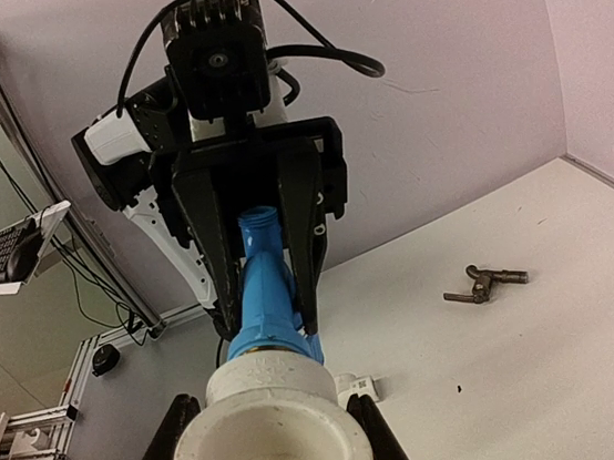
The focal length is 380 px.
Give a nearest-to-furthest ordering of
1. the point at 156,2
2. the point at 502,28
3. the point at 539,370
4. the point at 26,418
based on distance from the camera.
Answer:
the point at 539,370 → the point at 156,2 → the point at 502,28 → the point at 26,418

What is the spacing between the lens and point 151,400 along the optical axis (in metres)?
0.634

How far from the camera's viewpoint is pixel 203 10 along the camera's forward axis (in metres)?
0.112

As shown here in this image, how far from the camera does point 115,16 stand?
1.668 ft

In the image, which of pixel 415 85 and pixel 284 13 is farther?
pixel 415 85

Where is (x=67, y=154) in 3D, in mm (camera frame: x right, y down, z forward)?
(-444, -138, 603)

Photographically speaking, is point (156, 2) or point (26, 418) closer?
point (156, 2)

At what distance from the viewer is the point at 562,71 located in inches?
25.93

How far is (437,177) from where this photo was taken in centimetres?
74.9

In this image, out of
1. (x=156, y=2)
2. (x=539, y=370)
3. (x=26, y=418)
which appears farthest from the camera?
(x=26, y=418)

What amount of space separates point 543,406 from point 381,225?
48.3 cm

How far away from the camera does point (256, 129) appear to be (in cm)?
19.6

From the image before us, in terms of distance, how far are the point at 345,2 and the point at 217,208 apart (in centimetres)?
56.0

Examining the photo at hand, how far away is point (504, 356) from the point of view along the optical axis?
46.3 cm

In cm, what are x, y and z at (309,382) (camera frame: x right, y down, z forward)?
(0.1, 3.8, 9.0)

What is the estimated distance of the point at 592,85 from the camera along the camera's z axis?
590mm

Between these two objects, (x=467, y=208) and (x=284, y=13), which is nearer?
(x=284, y=13)

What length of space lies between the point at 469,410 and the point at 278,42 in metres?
0.621

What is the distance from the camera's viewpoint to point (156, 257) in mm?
746

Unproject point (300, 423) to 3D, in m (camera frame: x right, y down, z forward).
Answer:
(-0.001, 0.038, 0.068)

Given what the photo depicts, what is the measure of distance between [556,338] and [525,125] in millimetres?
486

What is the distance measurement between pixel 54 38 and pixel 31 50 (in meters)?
0.053

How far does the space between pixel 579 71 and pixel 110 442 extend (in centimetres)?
118.2
